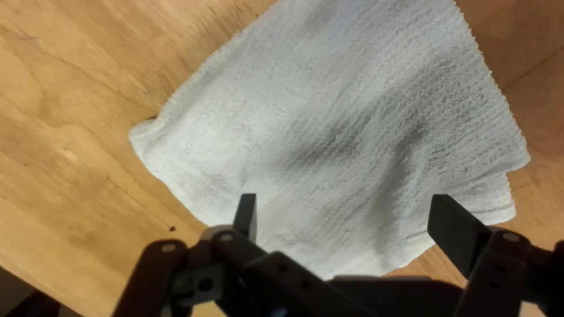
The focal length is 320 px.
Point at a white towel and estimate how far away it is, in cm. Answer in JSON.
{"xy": [326, 132], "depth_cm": 20.1}
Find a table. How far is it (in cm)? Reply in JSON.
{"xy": [66, 167], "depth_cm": 23.7}
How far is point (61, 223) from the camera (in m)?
0.262
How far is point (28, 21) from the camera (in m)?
0.191
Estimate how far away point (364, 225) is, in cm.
22.9
